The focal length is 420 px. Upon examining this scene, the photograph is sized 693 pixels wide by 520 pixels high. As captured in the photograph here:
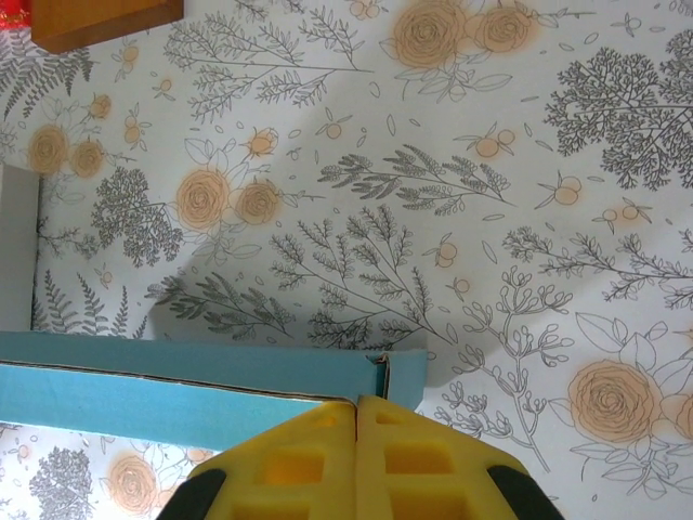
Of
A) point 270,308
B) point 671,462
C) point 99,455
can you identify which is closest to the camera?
point 671,462

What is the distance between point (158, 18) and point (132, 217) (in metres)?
0.140

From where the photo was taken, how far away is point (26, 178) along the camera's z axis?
1.001 ft

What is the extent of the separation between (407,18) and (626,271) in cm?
18.5

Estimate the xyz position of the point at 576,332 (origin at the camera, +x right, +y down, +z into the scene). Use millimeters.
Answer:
(114, 36, 211)

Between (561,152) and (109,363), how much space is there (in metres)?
0.222

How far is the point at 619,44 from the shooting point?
0.705 ft

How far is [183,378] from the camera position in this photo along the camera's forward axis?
0.359 feet

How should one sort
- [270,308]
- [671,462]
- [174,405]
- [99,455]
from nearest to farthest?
[174,405] → [671,462] → [270,308] → [99,455]

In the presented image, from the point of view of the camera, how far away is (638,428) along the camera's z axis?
0.200 metres

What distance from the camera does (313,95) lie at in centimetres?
26.1

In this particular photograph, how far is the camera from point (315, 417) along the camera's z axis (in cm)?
8.1

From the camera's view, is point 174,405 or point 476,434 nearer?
point 174,405

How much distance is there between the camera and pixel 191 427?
110 mm

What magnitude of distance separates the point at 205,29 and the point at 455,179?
202 mm

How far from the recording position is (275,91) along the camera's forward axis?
26.9cm

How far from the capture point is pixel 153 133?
294 mm

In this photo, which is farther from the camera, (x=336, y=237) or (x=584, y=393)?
(x=336, y=237)

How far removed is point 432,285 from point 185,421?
154mm

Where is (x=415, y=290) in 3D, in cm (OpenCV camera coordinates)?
(3.6, 1.7, 23.5)

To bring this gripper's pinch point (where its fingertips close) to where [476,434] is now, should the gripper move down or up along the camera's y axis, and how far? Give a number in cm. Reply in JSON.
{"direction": "down", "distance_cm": 5.6}

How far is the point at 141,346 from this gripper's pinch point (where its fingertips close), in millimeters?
76

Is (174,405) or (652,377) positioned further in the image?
(652,377)

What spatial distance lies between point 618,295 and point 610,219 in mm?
38

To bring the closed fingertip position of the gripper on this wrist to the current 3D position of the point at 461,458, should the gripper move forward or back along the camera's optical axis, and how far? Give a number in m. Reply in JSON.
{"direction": "back", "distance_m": 0.028}

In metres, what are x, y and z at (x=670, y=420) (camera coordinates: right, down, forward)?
(0.151, 0.076, 0.197)

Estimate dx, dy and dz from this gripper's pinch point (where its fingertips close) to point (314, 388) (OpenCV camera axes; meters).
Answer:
(-0.009, -0.006, 0.005)
